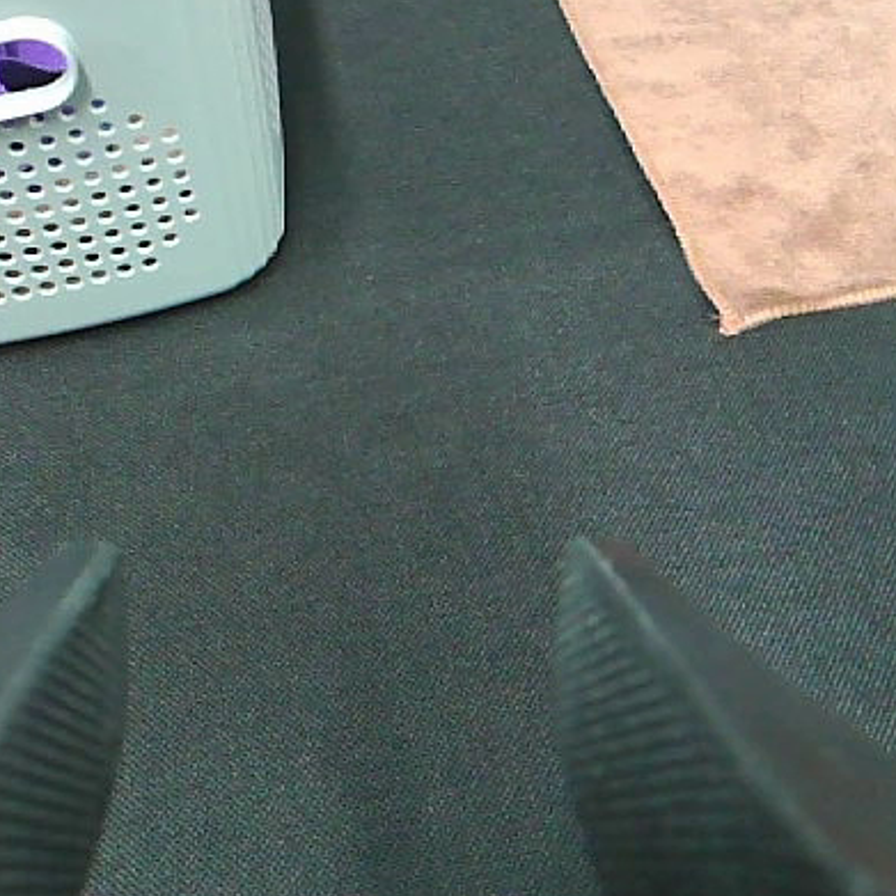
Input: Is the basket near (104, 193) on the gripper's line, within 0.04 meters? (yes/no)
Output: no
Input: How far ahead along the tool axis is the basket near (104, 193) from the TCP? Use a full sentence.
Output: The axial distance from the jaws to the basket near (104, 193) is 29 centimeters.
